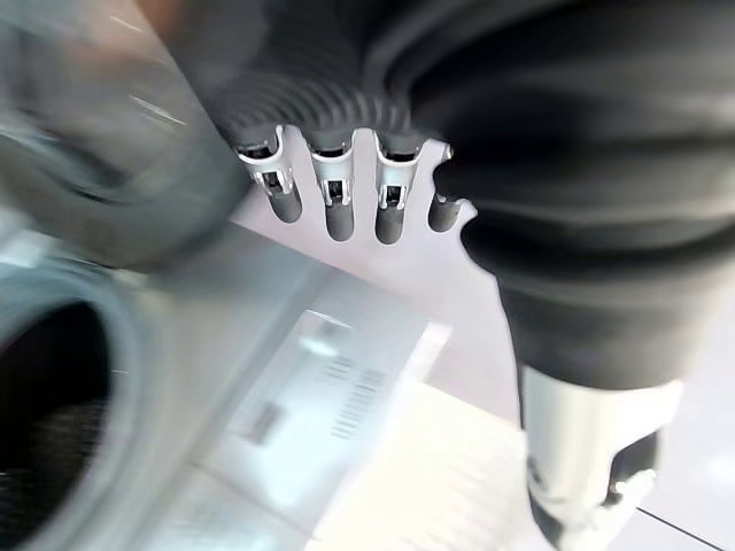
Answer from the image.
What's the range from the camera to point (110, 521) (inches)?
11.1 inches

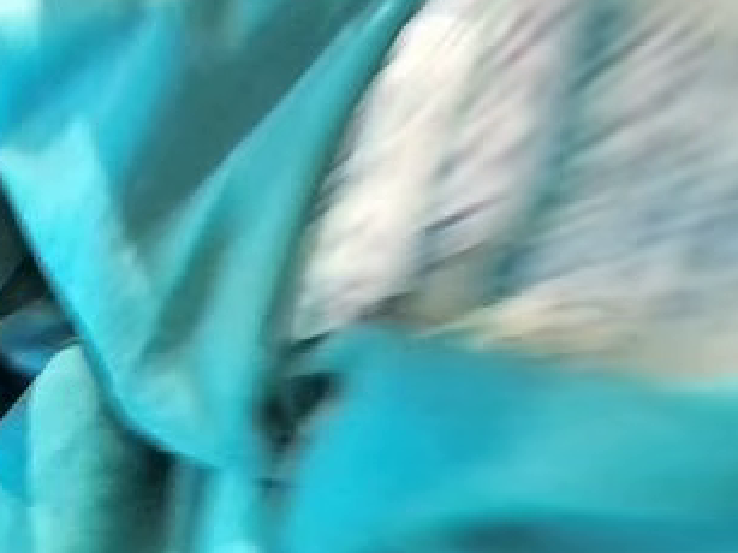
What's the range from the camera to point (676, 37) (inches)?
3.5 inches

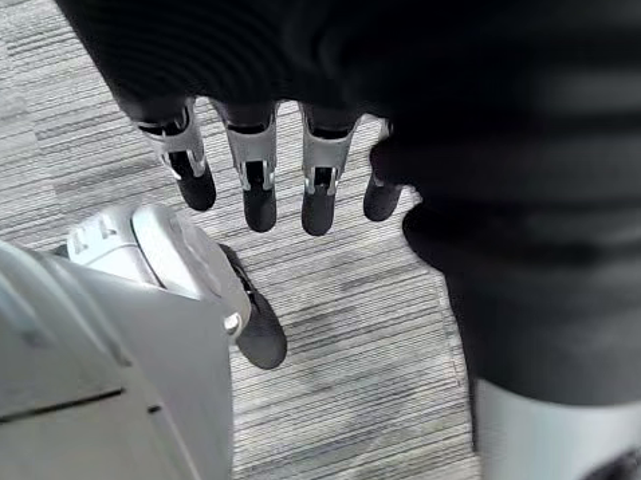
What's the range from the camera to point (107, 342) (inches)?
4.3 inches

